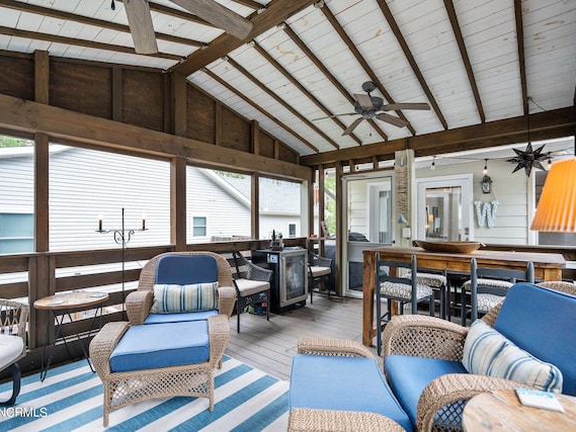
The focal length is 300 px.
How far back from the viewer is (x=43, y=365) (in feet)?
8.42

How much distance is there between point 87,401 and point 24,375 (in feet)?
3.01

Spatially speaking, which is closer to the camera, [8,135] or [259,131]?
[8,135]

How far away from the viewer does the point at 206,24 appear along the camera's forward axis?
9.29ft

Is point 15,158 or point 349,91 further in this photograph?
point 349,91

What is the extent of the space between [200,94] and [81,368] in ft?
11.8

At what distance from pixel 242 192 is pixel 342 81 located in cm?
250

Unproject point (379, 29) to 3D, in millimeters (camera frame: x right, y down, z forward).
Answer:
(891, -1831, 2939)

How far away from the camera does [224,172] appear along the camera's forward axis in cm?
470

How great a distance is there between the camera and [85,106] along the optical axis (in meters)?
3.16

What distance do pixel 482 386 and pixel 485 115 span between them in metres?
3.80

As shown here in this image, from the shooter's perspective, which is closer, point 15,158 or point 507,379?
point 507,379

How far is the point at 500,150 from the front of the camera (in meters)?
4.98

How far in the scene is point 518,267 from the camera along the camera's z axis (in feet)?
8.16

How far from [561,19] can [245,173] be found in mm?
3941

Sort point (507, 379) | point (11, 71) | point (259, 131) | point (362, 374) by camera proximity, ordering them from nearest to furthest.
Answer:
point (507, 379)
point (362, 374)
point (11, 71)
point (259, 131)

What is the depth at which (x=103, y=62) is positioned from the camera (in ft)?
10.7

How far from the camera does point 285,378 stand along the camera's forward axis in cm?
259

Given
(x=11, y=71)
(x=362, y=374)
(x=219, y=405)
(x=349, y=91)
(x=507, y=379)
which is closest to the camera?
(x=507, y=379)

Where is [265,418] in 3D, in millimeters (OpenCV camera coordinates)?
(-158, 1412, 2063)

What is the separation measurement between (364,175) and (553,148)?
126 inches

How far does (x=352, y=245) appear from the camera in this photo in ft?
18.0

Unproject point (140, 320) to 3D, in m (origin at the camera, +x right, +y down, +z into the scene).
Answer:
(-1.27, 0.90, 2.51)
